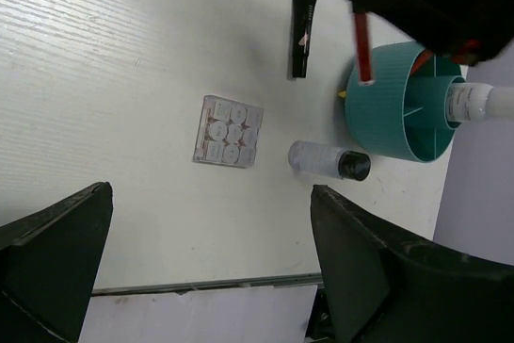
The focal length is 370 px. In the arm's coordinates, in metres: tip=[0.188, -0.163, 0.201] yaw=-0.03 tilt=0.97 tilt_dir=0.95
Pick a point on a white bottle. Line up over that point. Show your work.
White bottle: at (493, 103)
Going straight down, the gripper lands at: (71, 147)
Error right in the picture ≈ 0.371 m
Error up in the picture ≈ 0.034 m
Picture right, in the arm's axes = (cos(yaw), sin(yaw)) = (cos(-0.03), sin(-0.03)) = (1.000, -0.030)
Picture up, in the arm's axes = (-sin(yaw), cos(yaw)) = (0.030, 1.000)
Move = error right × picture right + error up × picture up = 0.371 × (1.000, -0.030) + 0.034 × (0.030, 1.000) = (0.372, 0.023) m
Goal = tip + move = (0.188, -0.163) + (0.372, 0.023) = (0.560, -0.140) m
Length of the move = √(0.372² + 0.023²) = 0.373 m
Lined up to begin with (within 0.02 m)? 0.373 ≥ 0.02, so no
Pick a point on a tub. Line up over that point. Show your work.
Tub: at (394, 114)
Going straight down, the gripper lands at: (71, 147)
Error right in the picture ≈ 0.320 m
Error up in the picture ≈ 0.022 m
Picture right, in the arm's axes = (cos(yaw), sin(yaw)) = (cos(-0.03), sin(-0.03)) = (1.000, -0.030)
Picture up, in the arm's axes = (-sin(yaw), cos(yaw)) = (0.030, 1.000)
Move = error right × picture right + error up × picture up = 0.320 × (1.000, -0.030) + 0.022 × (0.030, 1.000) = (0.321, 0.012) m
Goal = tip + move = (0.188, -0.163) + (0.321, 0.012) = (0.509, -0.151) m
Length of the move = √(0.321² + 0.012²) = 0.321 m
Lined up to begin with (within 0.02 m)? 0.321 ≥ 0.02, so no
